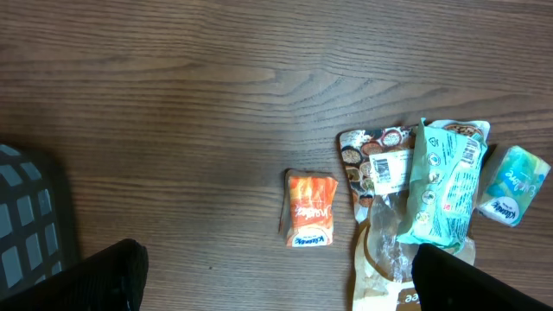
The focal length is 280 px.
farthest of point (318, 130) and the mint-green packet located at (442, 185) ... Point (318, 130).
